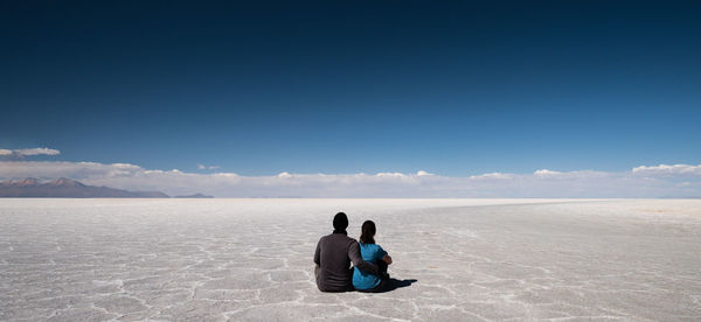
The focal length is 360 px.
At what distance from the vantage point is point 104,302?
14.3 ft

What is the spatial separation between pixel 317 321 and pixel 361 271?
37.4 inches

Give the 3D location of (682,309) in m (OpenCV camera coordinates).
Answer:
(3.80, 1.70, 4.16)

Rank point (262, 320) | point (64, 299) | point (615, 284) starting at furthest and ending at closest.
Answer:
point (615, 284), point (64, 299), point (262, 320)

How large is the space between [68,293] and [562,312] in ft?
19.7

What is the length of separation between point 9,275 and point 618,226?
18.3 metres

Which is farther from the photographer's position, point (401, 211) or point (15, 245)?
point (401, 211)

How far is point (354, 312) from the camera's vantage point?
3.98m

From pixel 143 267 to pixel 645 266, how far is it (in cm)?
889

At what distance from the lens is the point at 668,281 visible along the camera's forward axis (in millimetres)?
5461

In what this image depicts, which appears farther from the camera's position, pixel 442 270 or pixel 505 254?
pixel 505 254

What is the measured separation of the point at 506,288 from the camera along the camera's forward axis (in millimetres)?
4984

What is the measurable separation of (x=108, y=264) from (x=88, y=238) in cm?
439

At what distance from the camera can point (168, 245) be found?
8828 millimetres

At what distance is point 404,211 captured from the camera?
83.1 feet

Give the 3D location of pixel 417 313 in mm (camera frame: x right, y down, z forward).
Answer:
(736, 1670, 3986)

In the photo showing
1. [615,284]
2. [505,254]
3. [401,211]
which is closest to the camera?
[615,284]

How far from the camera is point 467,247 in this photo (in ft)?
28.5

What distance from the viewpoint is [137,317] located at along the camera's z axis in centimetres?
384

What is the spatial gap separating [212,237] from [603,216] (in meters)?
21.0

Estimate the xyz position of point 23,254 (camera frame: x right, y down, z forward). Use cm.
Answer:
(-662, 191, 738)

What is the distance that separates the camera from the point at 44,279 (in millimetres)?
5402

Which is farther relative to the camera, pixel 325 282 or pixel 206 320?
pixel 325 282
